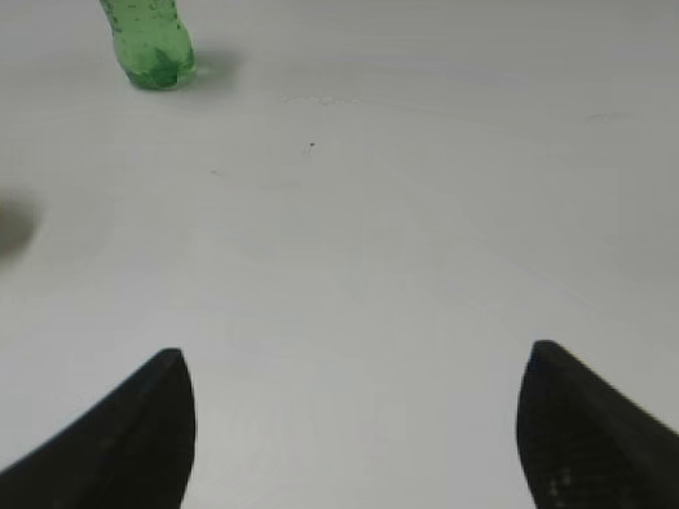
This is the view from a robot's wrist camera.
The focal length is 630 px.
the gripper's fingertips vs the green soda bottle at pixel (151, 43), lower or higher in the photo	lower
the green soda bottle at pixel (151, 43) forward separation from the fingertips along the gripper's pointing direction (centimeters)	41.2
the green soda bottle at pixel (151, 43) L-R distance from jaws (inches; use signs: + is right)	-5.9
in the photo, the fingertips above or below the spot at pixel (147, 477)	above
